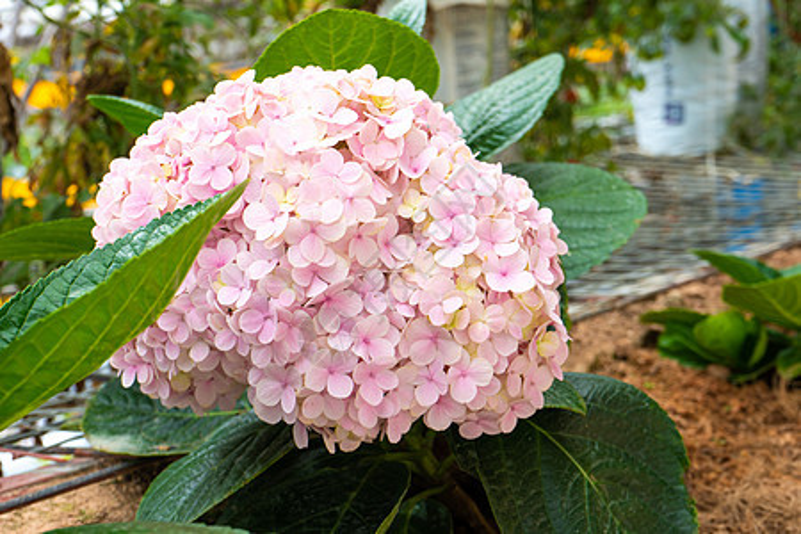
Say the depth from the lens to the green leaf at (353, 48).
23.8 inches

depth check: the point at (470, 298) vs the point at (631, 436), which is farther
the point at (631, 436)

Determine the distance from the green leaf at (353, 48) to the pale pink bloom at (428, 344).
7.4 inches

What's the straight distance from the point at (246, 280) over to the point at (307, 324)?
1.2 inches

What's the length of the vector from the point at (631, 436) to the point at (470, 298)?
5.3 inches

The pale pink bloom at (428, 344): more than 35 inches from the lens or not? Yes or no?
no

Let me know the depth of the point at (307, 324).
19.0 inches

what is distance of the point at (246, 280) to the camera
19.1 inches

